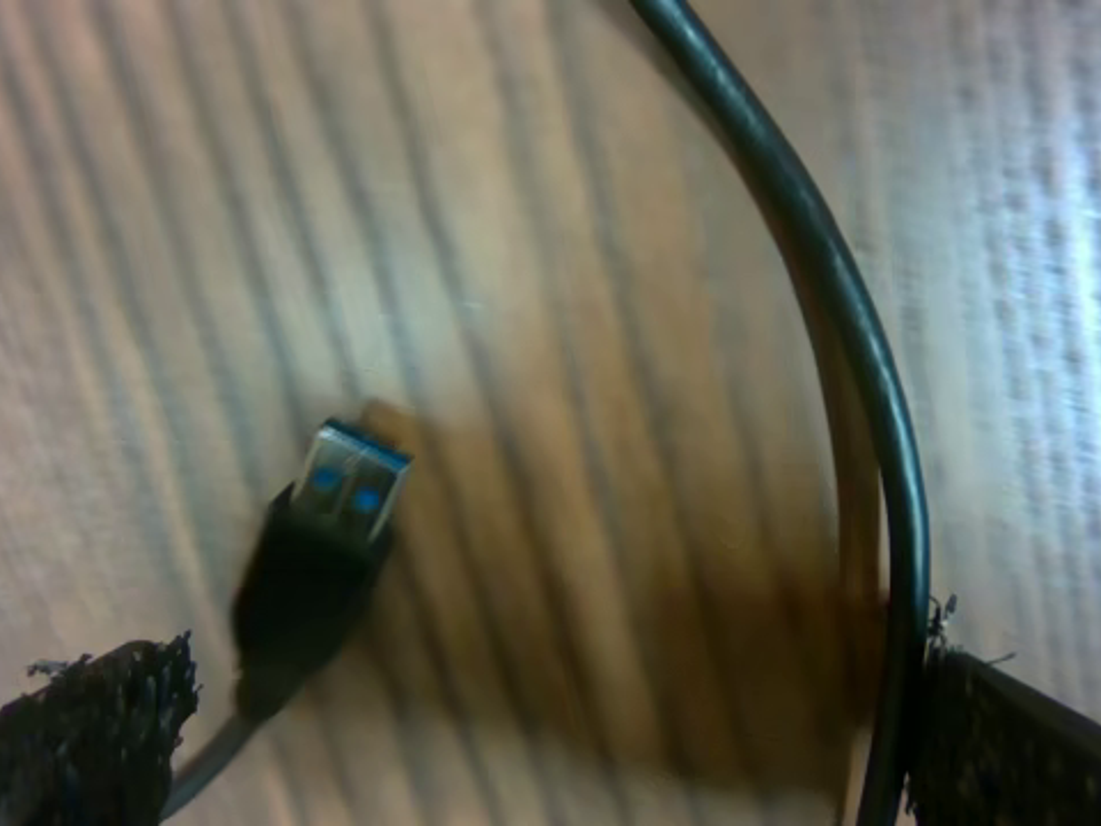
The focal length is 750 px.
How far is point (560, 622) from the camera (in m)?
0.10
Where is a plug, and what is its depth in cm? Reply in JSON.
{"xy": [324, 540], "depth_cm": 10.6}
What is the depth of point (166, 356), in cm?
10.4
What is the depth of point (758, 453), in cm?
9.6
